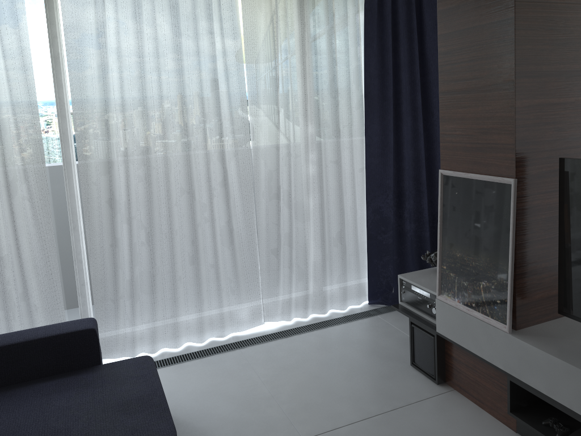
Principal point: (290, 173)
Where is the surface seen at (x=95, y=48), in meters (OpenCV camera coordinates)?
(-1.19, -0.76, 3.06)

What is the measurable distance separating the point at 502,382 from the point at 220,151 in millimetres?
2110

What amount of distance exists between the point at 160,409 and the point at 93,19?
2.23 meters

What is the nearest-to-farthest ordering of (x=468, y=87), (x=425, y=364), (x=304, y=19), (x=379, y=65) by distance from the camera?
(x=468, y=87) < (x=425, y=364) < (x=304, y=19) < (x=379, y=65)

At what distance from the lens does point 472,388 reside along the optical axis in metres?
2.60

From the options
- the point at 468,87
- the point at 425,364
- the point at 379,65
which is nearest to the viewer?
the point at 468,87

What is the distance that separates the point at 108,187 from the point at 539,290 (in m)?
2.45

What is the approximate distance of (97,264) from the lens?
3.17 metres

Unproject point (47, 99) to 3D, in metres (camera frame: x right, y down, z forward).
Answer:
(-1.50, -0.46, 3.11)

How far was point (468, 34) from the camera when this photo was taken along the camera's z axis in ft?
7.78

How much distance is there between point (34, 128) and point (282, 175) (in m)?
1.63

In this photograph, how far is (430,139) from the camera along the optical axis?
404cm

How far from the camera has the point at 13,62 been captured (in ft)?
9.66

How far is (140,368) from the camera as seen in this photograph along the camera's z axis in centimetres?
256

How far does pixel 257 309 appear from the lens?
11.9 feet

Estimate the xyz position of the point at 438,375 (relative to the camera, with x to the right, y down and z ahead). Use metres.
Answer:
(0.82, 1.12, 2.78)

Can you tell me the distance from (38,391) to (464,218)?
7.23 ft

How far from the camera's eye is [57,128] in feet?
10.3

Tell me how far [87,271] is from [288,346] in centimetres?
142

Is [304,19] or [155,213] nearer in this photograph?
[155,213]

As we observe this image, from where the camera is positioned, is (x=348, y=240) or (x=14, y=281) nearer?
(x=14, y=281)

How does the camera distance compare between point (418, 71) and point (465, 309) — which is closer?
point (465, 309)

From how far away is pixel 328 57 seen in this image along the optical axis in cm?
364
